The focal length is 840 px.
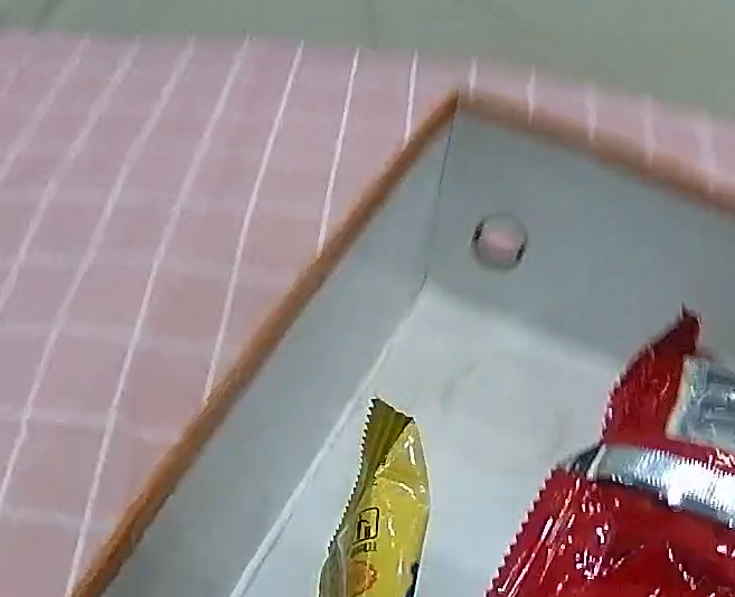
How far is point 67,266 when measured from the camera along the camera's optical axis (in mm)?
386

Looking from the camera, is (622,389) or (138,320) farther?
(138,320)

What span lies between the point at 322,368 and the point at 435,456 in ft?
0.236

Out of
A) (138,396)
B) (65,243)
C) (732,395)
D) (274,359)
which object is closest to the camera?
(732,395)

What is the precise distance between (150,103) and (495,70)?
0.720ft

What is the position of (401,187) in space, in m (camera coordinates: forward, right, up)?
(0.290, 0.012, 0.039)

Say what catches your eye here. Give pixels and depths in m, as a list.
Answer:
- yellow snack packet [382, 539]: 0.142 m
- white box [584, 188]: 0.314 m

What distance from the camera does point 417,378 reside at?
1.164ft

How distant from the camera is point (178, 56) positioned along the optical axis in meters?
0.526

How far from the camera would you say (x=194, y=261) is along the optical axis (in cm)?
39.1

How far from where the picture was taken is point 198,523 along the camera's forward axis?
0.737ft

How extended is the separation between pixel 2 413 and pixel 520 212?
0.231m

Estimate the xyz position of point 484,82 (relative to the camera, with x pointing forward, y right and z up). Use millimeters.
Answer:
(522, 74, 141)

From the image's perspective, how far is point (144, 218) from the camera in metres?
0.411

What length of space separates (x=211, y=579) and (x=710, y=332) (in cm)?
22.0

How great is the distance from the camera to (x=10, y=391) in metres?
0.335

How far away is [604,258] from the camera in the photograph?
331 millimetres

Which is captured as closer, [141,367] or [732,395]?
[732,395]
